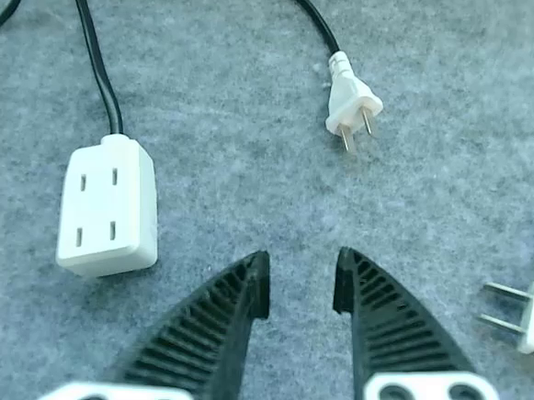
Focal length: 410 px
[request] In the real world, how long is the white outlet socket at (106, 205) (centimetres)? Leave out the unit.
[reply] 5.5
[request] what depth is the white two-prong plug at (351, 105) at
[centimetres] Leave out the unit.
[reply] 17.1
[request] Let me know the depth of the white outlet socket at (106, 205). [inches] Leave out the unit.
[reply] 6.0
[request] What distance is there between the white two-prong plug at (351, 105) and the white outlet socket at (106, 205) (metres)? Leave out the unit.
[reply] 0.102
